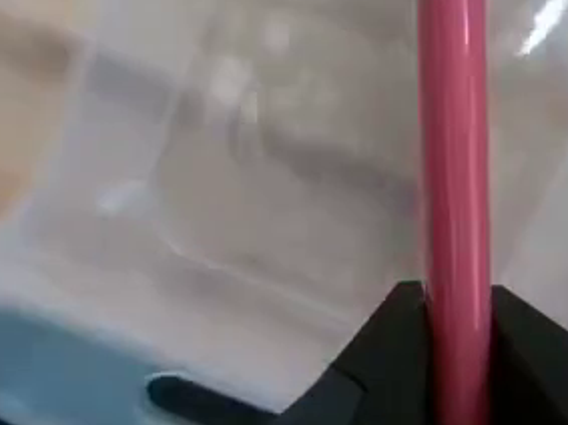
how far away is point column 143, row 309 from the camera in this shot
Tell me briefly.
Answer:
Maybe 9.3 inches.
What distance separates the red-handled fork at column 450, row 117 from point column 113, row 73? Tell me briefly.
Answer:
It comes to 5.9 inches.
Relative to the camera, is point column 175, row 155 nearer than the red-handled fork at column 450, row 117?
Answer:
No
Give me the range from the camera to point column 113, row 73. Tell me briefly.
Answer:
About 8.3 inches from the camera.
